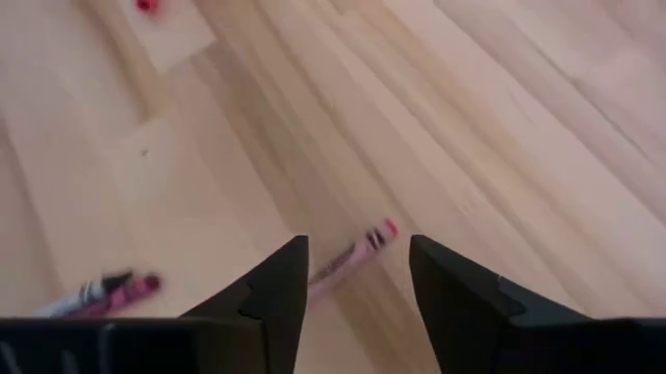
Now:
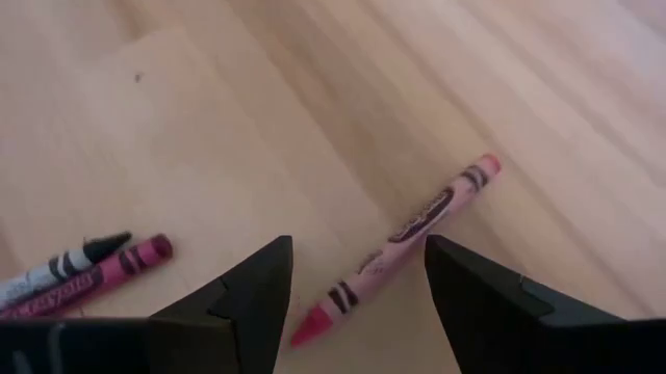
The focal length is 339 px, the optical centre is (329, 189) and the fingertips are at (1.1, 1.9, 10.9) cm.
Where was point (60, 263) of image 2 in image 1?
[86, 292]
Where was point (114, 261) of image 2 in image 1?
[120, 291]
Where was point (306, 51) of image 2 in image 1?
[263, 130]
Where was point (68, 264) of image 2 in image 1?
[90, 293]
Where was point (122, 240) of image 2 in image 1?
[126, 277]
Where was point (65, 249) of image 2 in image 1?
[90, 281]
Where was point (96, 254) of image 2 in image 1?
[108, 286]
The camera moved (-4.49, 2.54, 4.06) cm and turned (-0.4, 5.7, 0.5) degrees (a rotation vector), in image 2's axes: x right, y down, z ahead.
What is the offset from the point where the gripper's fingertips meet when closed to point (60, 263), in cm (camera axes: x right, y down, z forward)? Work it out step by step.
In image 1: (86, 292)
Lens distortion: small
Corrected for the turn = (86, 292) rotated by (0.4, -5.7, -0.5) degrees = (32, 300)
Disparity in y = 300 - 263 = 37 px
Pixels from centre = 300 - 189 = 111 px
Depth = (focal length * move down - pixels from centre * move ahead) / disparity = (339 * 2.54 - 111 * 4.06) / 37 = (861.06 - 450.66) / 37 = 410.4 / 37 = 11.1 cm
Right of the camera = (x - centre x) * depth / focal length = (60 - 329) * 11.1 / 339 = -8.8 cm
Down from the camera = (y - centre y) * depth / focal length = (263 - 189) * 11.1 / 339 = 2.4 cm
Offset = (right, down, depth) - fingertips = (-8.8, 2.4, 11.1) - (1.1, 1.9, 10.9) = (-9.9, 0.5, 0.2) cm
Would closing now pinch that exact spot? no
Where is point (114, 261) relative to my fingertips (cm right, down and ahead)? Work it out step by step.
In image 1: (120, 291)
Lens distortion: small
Corrected for the turn = (120, 291) rotated by (0.4, -5.7, -0.5) degrees = (72, 298)
Disparity in x = 72 - 114 = -42 px
Pixels from centre = 72 - 329 = -257 px
Depth = (focal length * move right - pixels from centre * move ahead) / disparity = (339 * (-4.49) - (-257) * 4.06) / (-42) = (-1522.11 - (-1043.42)) / (-42) = -478.69 / (-42) = 11.4 cm
Right of the camera = (x - centre x) * depth / focal length = (114 - 329) * 11.4 / 339 = -7.2 cm
Down from the camera = (y - centre y) * depth / focal length = (261 - 189) * 11.4 / 339 = 2.4 cm
Offset = (right, down, depth) - fingertips = (-7.2, 2.4, 11.4) - (1.1, 1.9, 10.9) = (-8.3, 0.5, 0.5) cm
Would closing now pinch that exact spot? no
